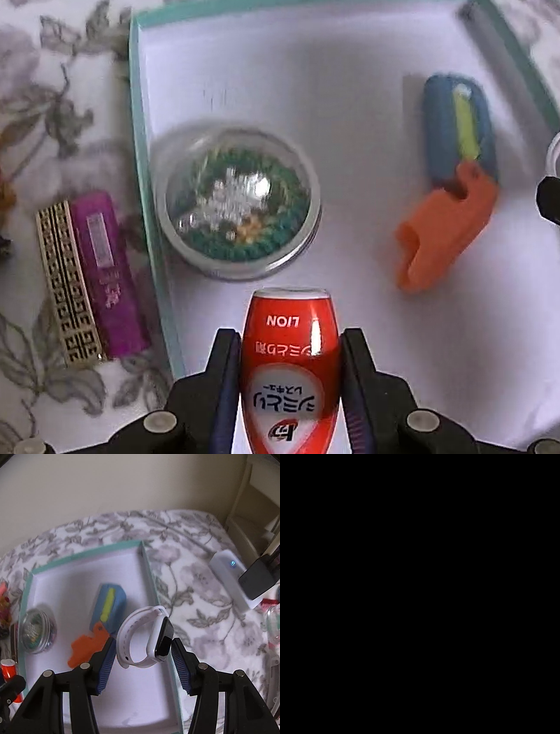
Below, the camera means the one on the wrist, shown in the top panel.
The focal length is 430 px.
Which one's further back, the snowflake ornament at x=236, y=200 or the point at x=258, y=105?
the point at x=258, y=105

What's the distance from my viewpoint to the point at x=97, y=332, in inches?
about 6.9 in

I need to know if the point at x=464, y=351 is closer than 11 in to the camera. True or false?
true

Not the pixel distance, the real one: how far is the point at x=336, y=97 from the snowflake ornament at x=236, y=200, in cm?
about 9.5 cm

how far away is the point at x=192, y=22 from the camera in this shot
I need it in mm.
about 229 mm

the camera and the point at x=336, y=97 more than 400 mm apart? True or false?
false

